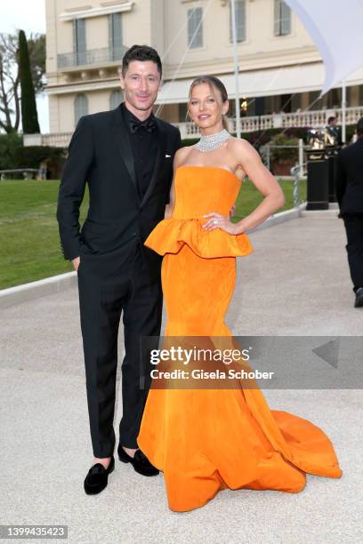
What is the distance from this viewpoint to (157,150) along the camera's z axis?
3.54 metres

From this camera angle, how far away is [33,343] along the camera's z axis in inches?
260

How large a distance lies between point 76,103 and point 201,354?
45273 millimetres

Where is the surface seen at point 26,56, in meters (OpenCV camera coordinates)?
(-10.57, -14.68, 45.81)

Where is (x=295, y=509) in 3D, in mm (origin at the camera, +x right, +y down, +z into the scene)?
(564, 1175, 3322)

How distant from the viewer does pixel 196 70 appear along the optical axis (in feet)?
138

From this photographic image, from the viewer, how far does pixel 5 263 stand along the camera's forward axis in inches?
424

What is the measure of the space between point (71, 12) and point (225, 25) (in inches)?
427

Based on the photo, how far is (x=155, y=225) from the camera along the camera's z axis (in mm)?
3607

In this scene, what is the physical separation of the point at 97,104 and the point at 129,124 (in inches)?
1742

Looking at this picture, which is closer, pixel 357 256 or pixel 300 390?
pixel 300 390

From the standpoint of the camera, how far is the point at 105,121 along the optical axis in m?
3.47

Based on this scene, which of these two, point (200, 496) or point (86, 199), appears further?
point (86, 199)

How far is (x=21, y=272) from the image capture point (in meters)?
9.97

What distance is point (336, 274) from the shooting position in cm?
1012

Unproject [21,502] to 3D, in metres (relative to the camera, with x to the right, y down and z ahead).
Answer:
(-0.81, 1.17, 3.42)

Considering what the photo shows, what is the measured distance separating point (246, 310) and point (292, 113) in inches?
1220

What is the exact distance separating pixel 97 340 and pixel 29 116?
44.4 m

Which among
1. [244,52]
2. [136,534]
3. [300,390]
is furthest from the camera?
[244,52]

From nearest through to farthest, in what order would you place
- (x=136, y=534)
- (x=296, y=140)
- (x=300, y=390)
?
(x=136, y=534) < (x=300, y=390) < (x=296, y=140)

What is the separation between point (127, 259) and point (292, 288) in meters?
5.92

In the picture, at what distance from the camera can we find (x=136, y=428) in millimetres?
3850
